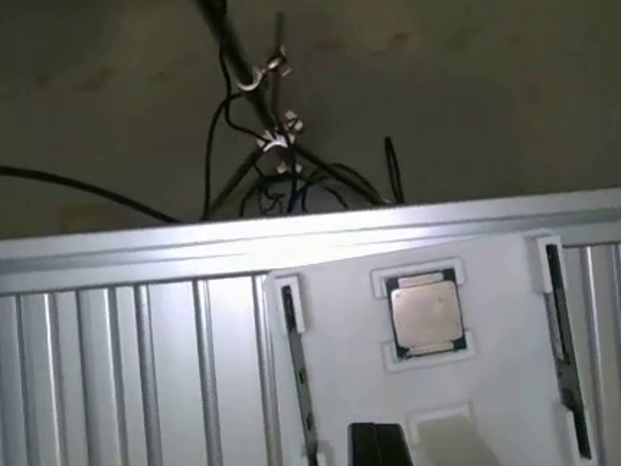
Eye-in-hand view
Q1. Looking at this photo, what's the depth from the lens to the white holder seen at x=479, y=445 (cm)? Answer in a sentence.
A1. Judging by eye, the white holder seen at x=479, y=445 is 31.0 cm from the camera.

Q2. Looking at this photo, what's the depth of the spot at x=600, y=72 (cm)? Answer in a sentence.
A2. Judging by eye, the spot at x=600, y=72 is 124.3 cm from the camera.

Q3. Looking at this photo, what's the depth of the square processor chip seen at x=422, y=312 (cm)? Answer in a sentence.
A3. Judging by eye, the square processor chip seen at x=422, y=312 is 35.6 cm from the camera.

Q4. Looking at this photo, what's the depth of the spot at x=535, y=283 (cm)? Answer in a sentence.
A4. Judging by eye, the spot at x=535, y=283 is 36.2 cm from the camera.

